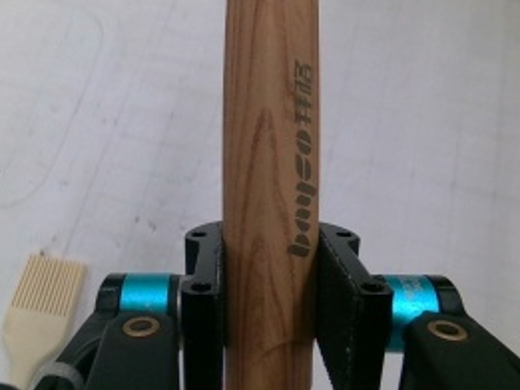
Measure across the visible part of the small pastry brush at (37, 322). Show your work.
True span ≈ 3.1 cm
Edges: (7, 312), (65, 332)
Span in pixels = √((65 - 7)² + (332 - 312)²) = 61 px
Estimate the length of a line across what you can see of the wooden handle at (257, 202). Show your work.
True span ≈ 1.8 cm
Edges: (224, 202), (317, 202)
Span in pixels = 317 - 224 = 93 px
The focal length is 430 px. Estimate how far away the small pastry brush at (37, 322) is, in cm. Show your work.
Depth = focal length × true span / span in pixels = 430 × 3.1 / 61 = 21.9 cm
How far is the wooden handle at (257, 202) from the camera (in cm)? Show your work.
Depth = focal length × true span / span in pixels = 430 × 1.8 / 93 = 8.3 cm
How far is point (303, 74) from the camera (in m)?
0.083
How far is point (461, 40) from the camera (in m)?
0.277
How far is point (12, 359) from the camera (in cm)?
20.6
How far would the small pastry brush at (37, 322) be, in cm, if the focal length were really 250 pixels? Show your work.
Depth = focal length × true span / span in pixels = 250 × 3.1 / 61 = 12.7 cm
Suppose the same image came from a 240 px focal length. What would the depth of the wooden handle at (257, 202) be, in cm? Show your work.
Depth = focal length × true span / span in pixels = 240 × 1.8 / 93 = 4.6 cm
